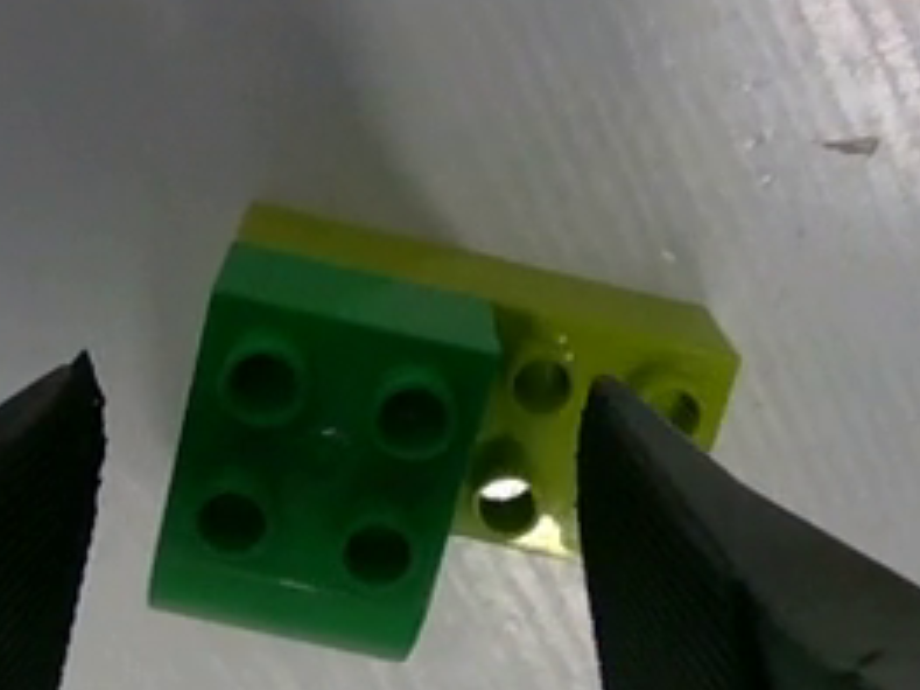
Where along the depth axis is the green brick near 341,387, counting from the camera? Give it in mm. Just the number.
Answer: 145
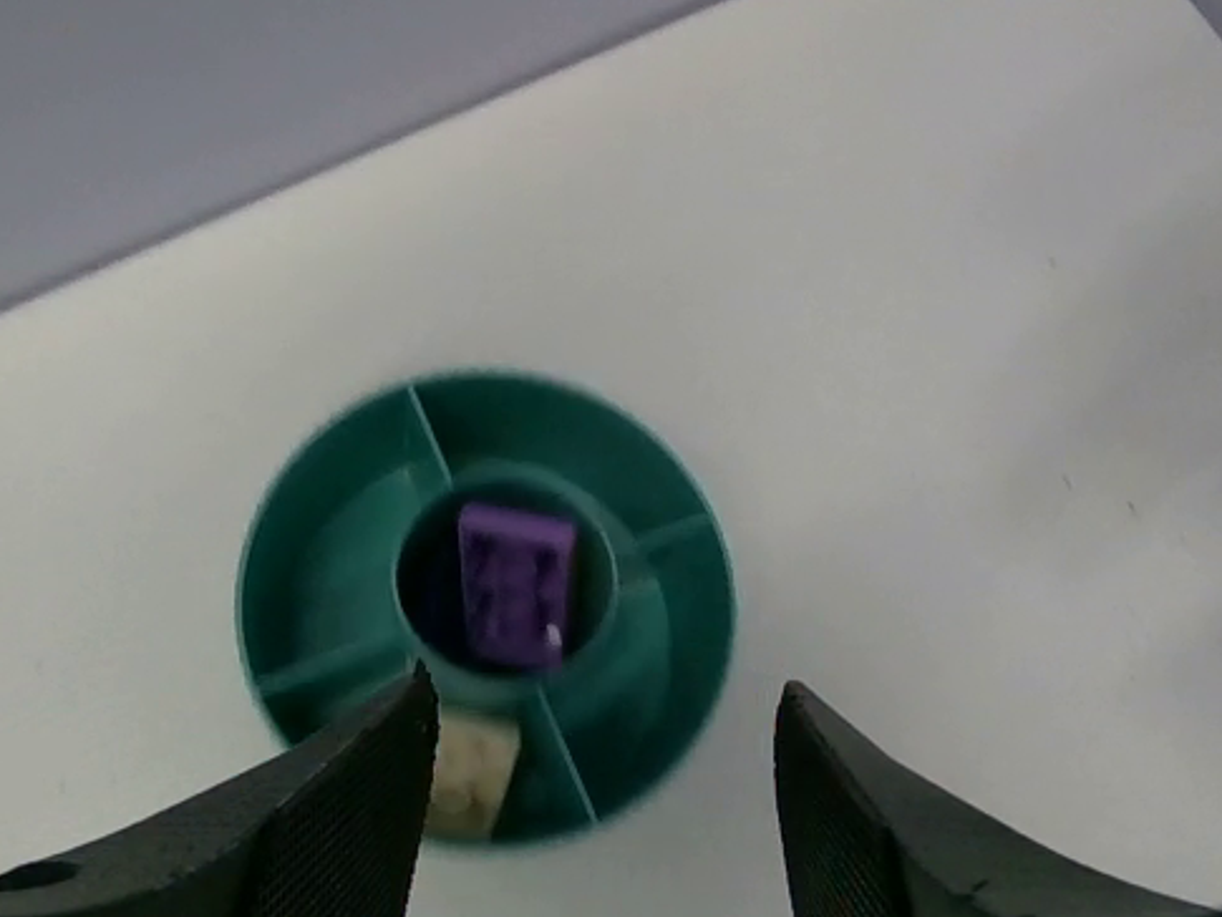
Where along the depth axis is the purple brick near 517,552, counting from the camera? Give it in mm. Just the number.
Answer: 269
